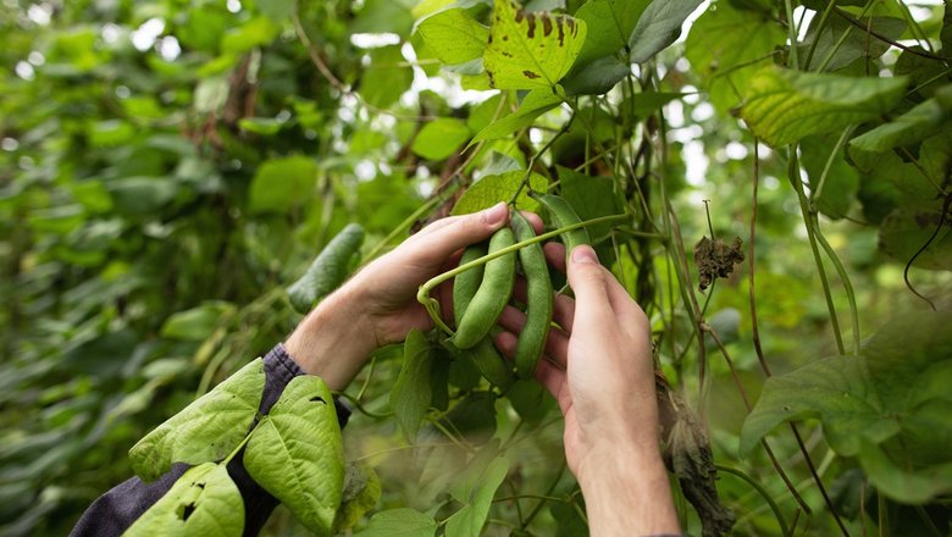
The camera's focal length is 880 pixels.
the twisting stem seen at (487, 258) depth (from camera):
612 millimeters
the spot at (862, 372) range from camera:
554 millimeters
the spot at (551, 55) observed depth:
588 millimeters
